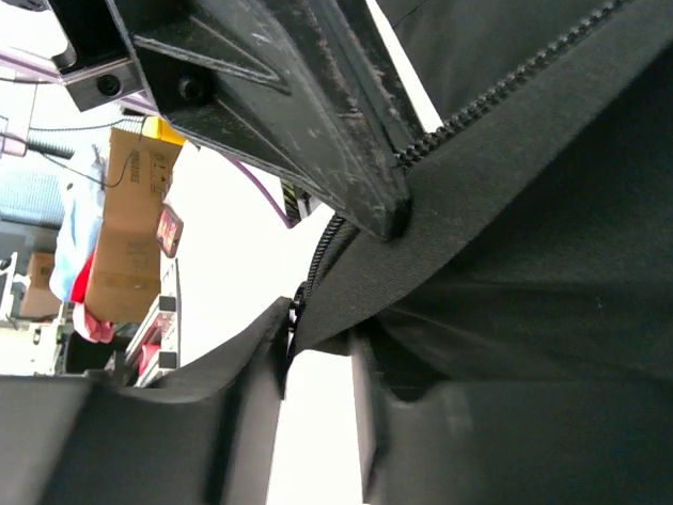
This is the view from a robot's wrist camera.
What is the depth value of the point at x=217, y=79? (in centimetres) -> It's roughly 11.4 centimetres from the lens.
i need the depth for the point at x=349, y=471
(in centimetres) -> 31.5 centimetres from the camera.
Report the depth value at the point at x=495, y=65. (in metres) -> Close to 0.272 metres.
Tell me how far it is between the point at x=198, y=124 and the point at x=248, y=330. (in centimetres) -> Close to 5.8 centimetres.
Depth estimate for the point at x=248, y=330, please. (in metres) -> Somewhere near 0.106 metres.
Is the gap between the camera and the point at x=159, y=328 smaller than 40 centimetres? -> nope
